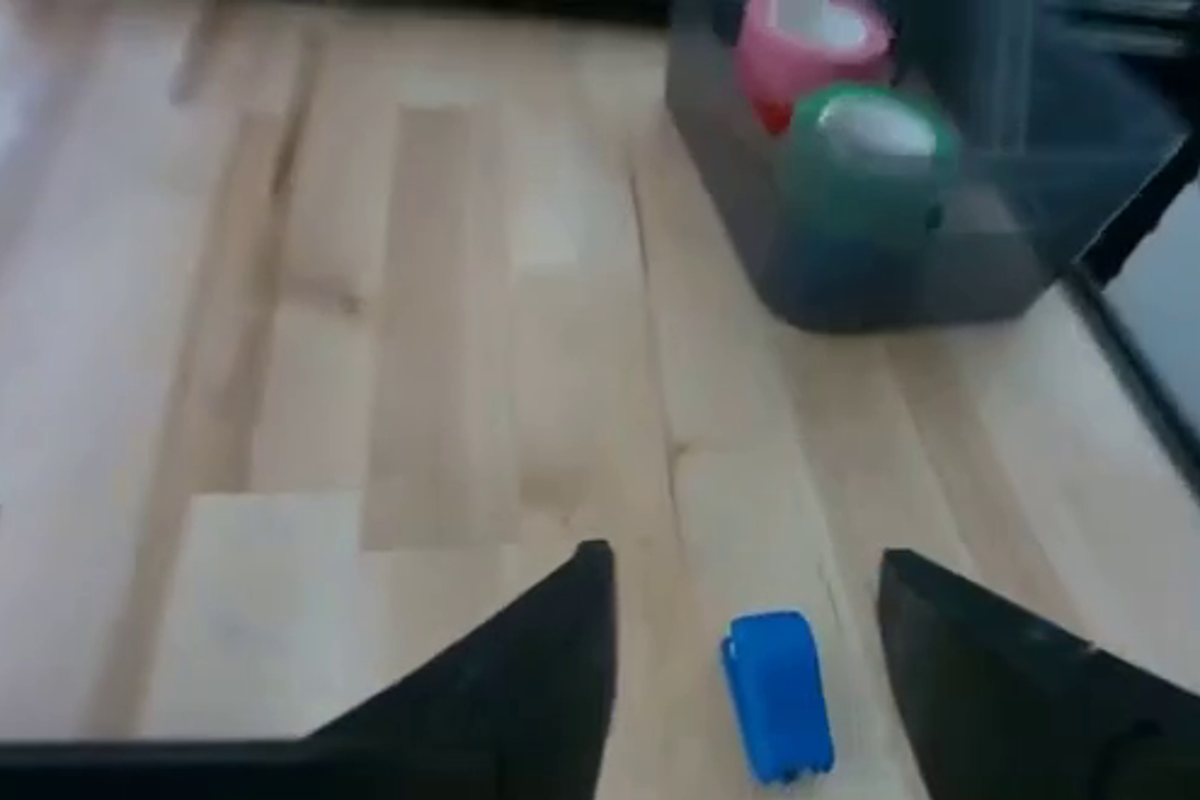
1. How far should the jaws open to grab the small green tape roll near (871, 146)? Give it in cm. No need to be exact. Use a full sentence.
For the small green tape roll near (871, 146), the width is 6 centimetres.
